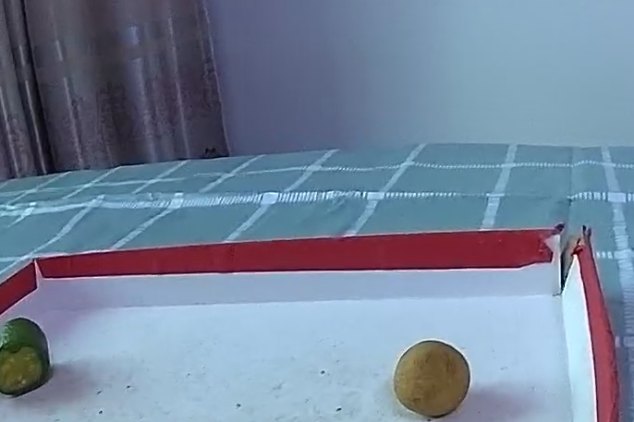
If you swept your gaze across the photo from one side edge to the other, which edge, right or left, should you start from to reach the small tan round fruit located at (431, 378) as late as possible? left
A card covers exactly one half of the image, right or left. Which half must it be if the small tan round fruit located at (431, 378) is hidden? right
